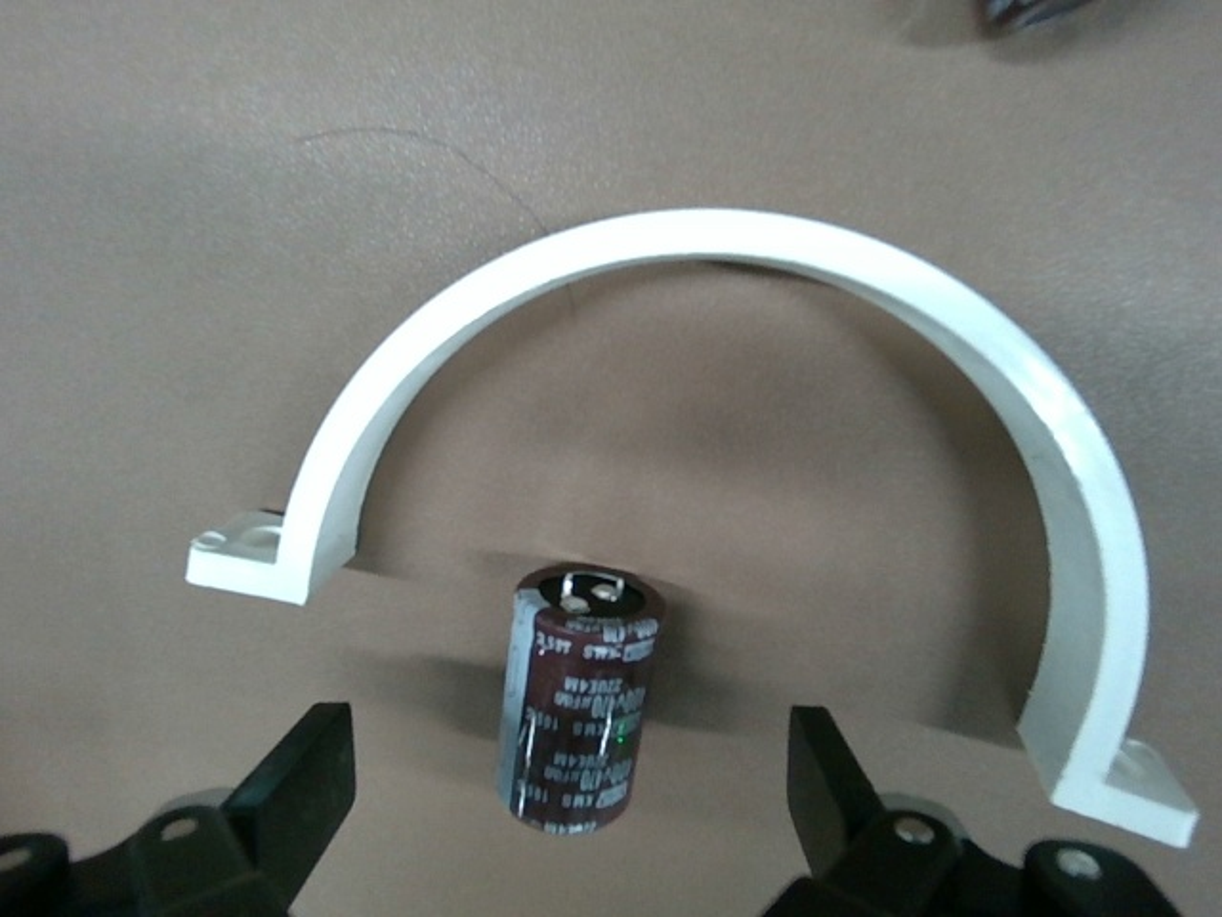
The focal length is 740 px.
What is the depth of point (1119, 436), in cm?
14.4
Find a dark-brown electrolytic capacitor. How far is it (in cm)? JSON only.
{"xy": [577, 698], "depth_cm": 13.8}
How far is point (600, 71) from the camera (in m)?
0.137
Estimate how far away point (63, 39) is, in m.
0.145
